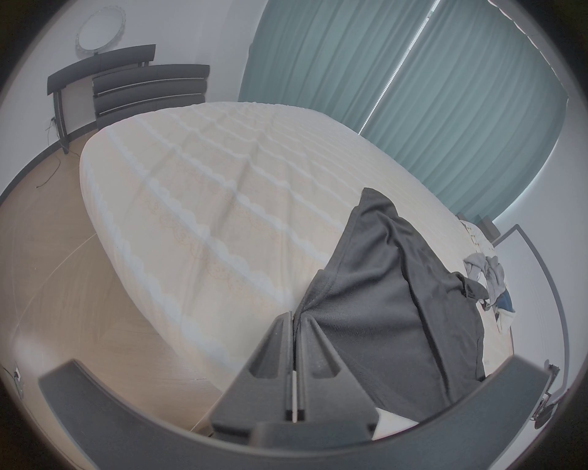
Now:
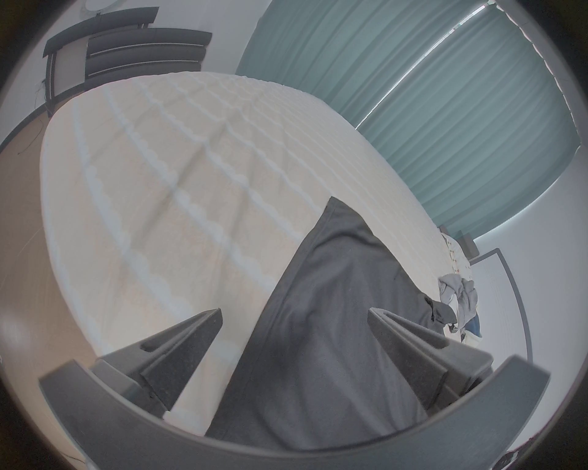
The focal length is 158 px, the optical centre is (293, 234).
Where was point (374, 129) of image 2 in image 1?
[377, 131]
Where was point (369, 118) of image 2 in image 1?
[370, 121]
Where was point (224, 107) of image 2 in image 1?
[250, 130]
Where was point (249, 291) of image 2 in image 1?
[310, 264]
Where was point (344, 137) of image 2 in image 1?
[352, 144]
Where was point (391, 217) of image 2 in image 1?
[408, 207]
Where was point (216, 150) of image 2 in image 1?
[258, 164]
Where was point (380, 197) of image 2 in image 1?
[395, 191]
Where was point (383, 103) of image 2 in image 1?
[380, 105]
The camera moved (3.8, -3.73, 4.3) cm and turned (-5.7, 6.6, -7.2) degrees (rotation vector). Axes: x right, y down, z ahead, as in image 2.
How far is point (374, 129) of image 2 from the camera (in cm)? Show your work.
Same point in image 1: (377, 131)
Lens distortion: too large to triangulate
Estimated depth ~ 117.7 cm
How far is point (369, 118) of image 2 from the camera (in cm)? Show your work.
Same point in image 1: (370, 121)
Lens distortion: too large to triangulate
Estimated depth ~ 114.1 cm
